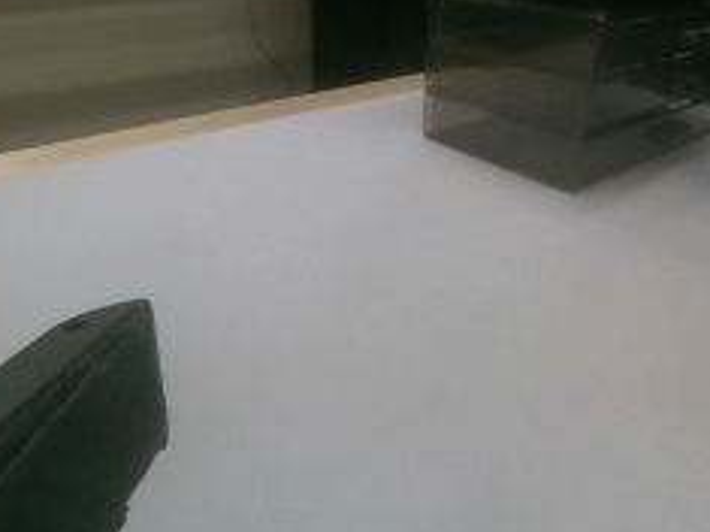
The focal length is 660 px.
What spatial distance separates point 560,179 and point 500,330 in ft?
0.54

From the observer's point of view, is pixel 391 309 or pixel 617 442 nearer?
pixel 617 442

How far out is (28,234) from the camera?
1.125ft

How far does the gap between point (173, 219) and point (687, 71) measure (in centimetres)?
34.9

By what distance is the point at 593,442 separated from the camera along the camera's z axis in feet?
0.71

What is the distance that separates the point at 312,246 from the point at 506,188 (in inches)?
5.52

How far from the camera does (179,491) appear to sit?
202 mm

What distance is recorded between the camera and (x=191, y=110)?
1.66 m

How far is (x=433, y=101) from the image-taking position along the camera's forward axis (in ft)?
1.51

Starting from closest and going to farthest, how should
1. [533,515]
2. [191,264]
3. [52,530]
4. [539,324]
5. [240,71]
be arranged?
[52,530], [533,515], [539,324], [191,264], [240,71]

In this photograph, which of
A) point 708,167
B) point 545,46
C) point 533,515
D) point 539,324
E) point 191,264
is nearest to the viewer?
point 533,515

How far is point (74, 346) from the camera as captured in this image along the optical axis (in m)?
0.08

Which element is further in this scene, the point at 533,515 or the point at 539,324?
the point at 539,324

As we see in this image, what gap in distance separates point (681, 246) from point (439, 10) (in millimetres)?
218

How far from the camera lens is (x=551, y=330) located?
0.903 feet

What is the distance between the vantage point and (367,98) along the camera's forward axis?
0.57 m

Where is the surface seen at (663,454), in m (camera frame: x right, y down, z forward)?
(0.105, 0.064, 0.213)

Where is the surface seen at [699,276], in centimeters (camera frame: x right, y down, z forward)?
(17.4, 0.5, 31.7)

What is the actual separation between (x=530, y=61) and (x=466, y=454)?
0.27 meters

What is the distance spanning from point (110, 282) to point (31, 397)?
251mm

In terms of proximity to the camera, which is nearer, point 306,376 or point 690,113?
point 306,376

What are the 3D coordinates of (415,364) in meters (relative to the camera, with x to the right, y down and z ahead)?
(0.024, 0.039, 0.256)

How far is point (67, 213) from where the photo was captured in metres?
0.36
